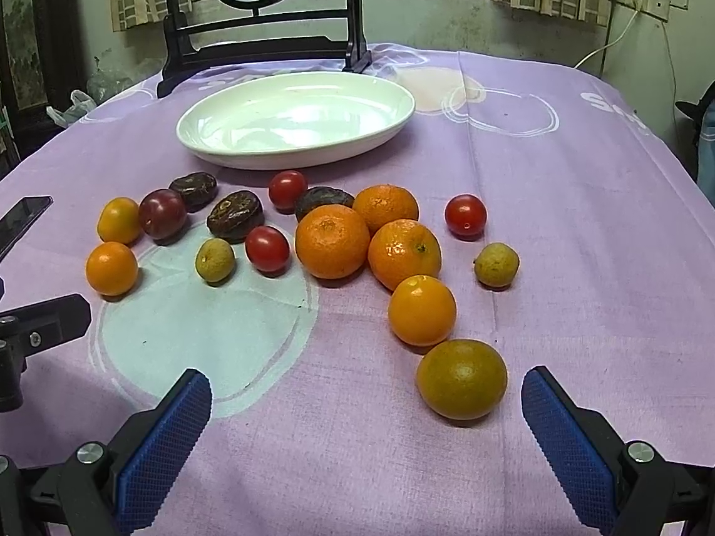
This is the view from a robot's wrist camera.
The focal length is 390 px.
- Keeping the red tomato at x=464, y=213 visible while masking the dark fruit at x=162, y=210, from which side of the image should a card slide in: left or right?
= left
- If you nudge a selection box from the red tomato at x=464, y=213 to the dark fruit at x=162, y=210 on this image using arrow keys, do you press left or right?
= left
